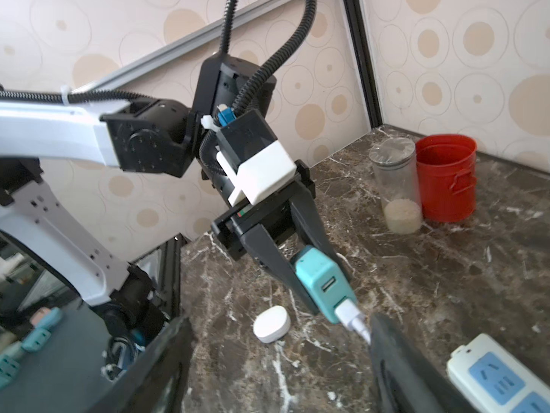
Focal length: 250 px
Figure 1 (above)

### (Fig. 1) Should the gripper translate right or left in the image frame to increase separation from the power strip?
Left

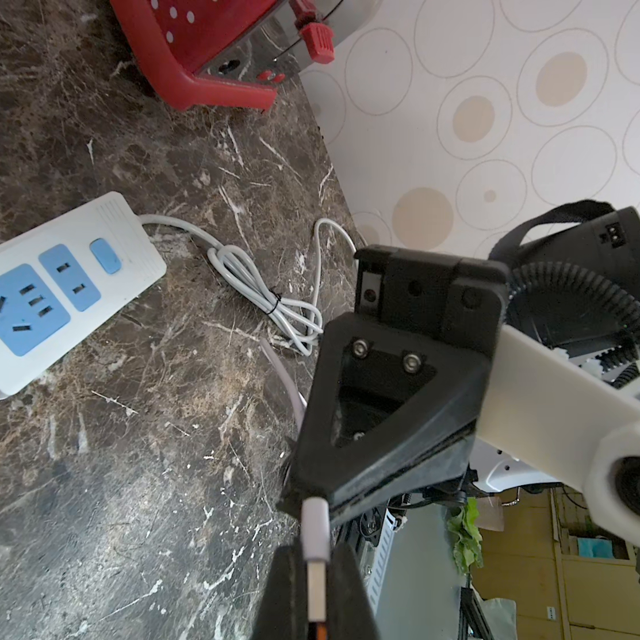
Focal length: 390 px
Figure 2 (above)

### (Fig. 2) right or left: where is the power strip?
Left

